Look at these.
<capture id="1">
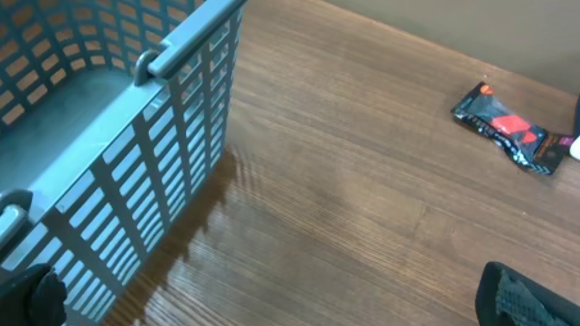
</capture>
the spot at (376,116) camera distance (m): 0.569
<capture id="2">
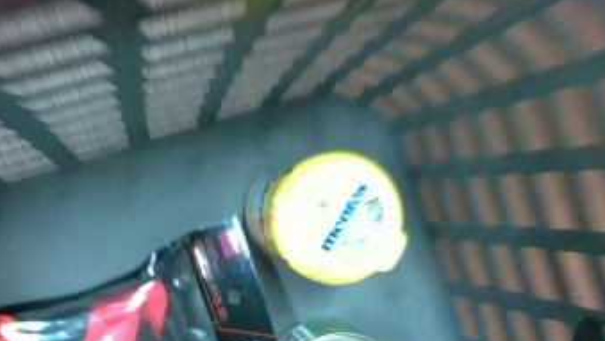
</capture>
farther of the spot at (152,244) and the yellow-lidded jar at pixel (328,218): spot at (152,244)
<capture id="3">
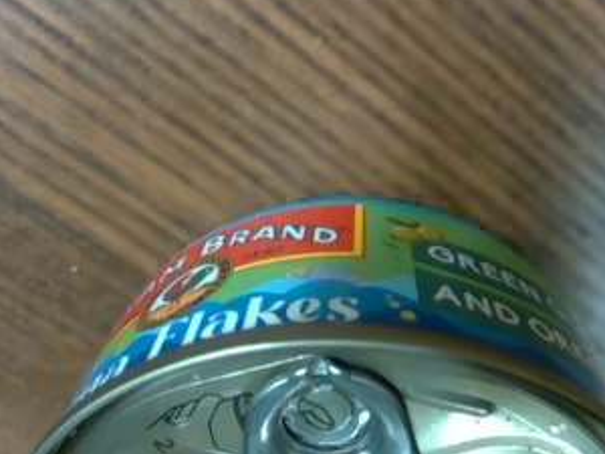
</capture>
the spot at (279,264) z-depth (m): 0.071
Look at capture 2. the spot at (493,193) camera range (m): 0.280
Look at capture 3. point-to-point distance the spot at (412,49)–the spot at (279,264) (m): 0.030
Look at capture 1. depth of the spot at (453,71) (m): 0.626
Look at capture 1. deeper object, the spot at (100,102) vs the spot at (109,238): spot at (100,102)
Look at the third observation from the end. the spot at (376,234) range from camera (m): 0.480
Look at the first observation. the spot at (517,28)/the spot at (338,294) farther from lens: spot at (517,28)
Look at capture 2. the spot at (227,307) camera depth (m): 0.308
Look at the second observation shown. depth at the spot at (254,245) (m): 0.323
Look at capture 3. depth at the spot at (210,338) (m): 0.064
